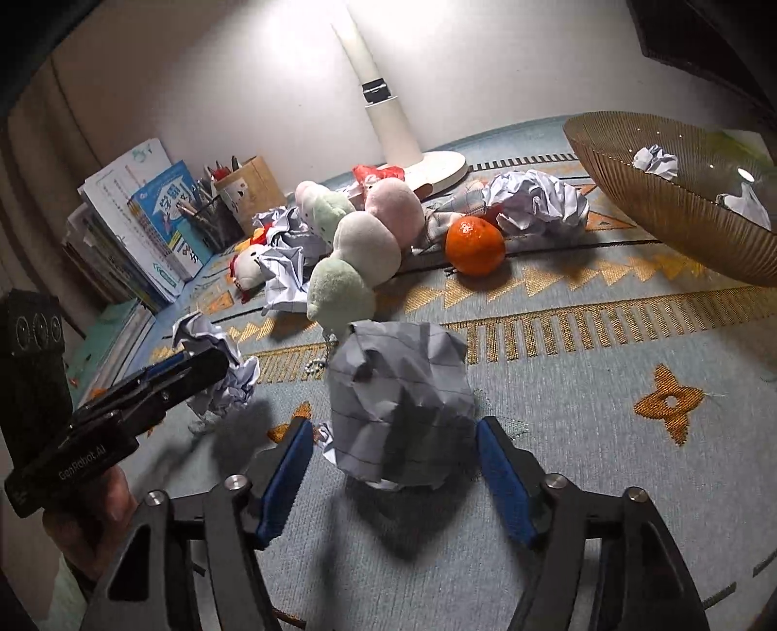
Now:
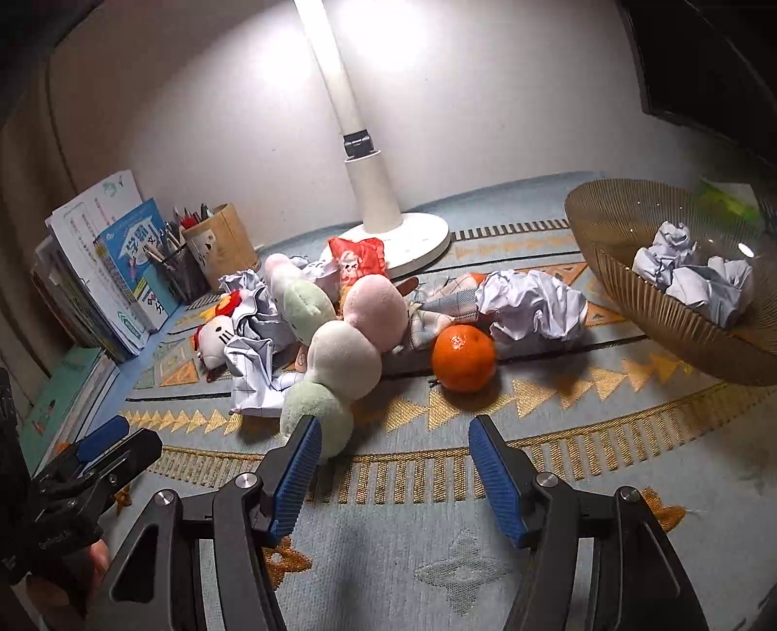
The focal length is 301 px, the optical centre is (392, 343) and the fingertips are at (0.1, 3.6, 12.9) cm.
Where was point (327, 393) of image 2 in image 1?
[350, 268]
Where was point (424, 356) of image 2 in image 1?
[440, 252]
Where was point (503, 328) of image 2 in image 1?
[508, 218]
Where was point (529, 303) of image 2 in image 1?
[526, 190]
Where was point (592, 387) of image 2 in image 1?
[598, 275]
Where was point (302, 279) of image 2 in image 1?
[330, 192]
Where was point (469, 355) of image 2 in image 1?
[477, 236]
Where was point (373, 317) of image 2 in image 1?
[392, 210]
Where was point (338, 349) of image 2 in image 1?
[360, 230]
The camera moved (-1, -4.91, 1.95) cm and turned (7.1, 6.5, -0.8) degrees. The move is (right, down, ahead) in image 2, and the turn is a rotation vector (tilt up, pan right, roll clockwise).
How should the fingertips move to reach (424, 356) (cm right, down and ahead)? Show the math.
Match in image 1: (440, 252)
Lens distortion: small
With the camera's turn undone = (440, 252) rotated by (-7.1, -6.5, 0.8) degrees = (406, 293)
Disparity in y = 293 - 356 = -63 px
Pixels from centre = 293 - 343 = -50 px
Depth = (focal length × move down - pixels from centre × move ahead) / disparity = (301 × (-4.91) - (-50) × 1.95) / (-63) = (-1477.91 - (-97.5)) / (-63) = -1380.41 / (-63) = 21.9 cm
Right of the camera = (x - centre x) × depth / focal length = (424 - 392) × 21.9 / 301 = 2.3 cm
Down from the camera = (y - centre y) × depth / focal length = (356 - 343) × 21.9 / 301 = 0.9 cm
Offset = (right, down, depth) - fingertips = (2.3, 0.9, 21.9) - (0.1, 3.6, 12.9) = (2.2, -2.7, 9.0) cm
Would the fingertips close on that exact spot? no
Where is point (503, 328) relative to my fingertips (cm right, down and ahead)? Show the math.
Match in image 1: (508, 218)
Lens distortion: too large to triangulate
Estimated depth ≈ 17.2 cm
Right of the camera ≈ 6.7 cm
Down from the camera ≈ -0.9 cm
Offset = (right, down, depth) - fingertips = (6.7, -0.9, 17.2) - (0.1, 3.6, 12.9) = (6.6, -4.5, 4.3) cm
Would the fingertips close on that exact spot? no
